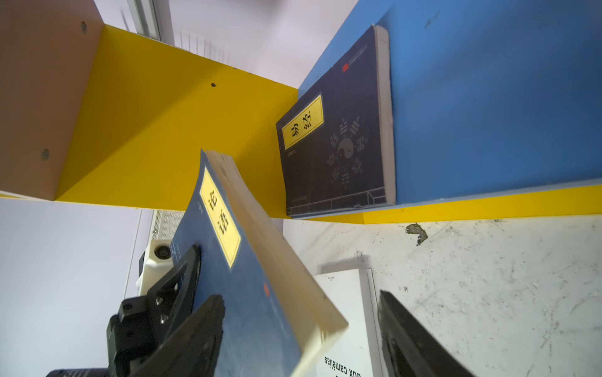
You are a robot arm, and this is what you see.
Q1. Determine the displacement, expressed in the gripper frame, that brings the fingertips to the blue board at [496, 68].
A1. 95 mm to the right, 88 mm up and 48 mm forward, relative to the hand.

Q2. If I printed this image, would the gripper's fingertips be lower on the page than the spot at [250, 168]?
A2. Yes.

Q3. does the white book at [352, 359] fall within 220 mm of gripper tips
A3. no

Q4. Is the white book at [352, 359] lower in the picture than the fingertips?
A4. Yes.

